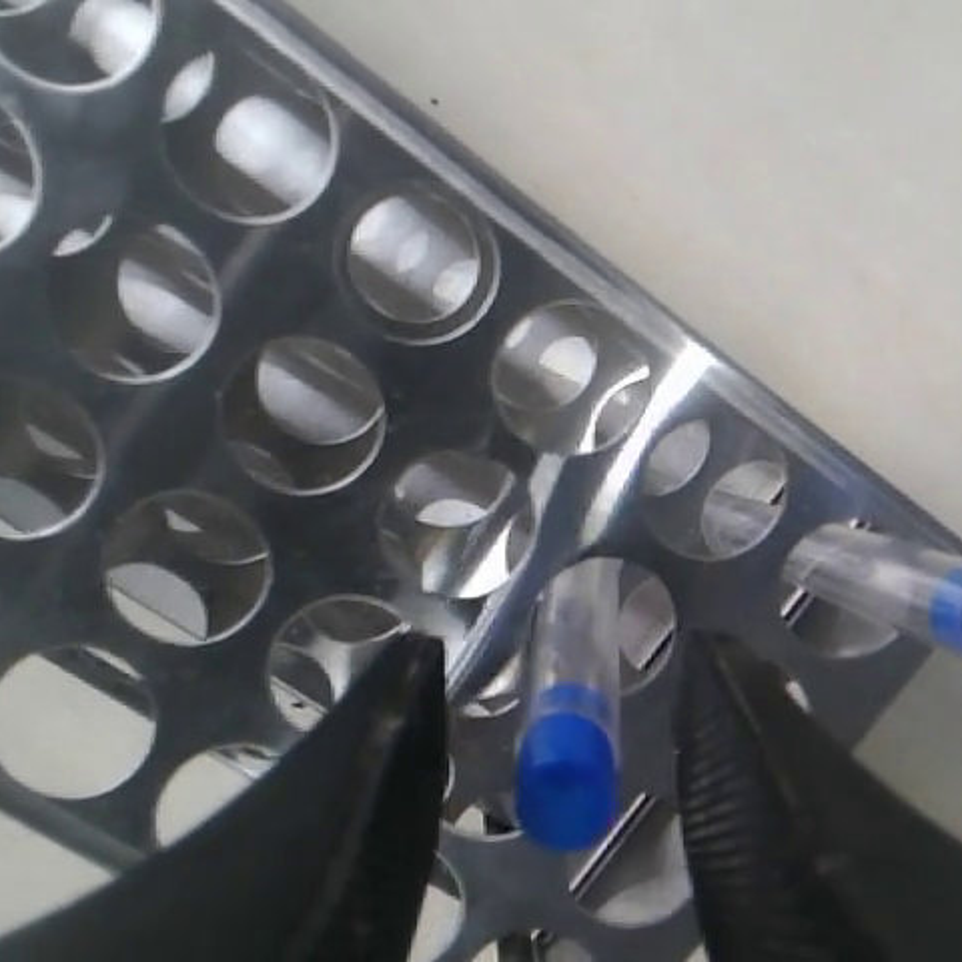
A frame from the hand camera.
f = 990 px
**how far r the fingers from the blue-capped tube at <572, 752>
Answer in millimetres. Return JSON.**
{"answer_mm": 12}

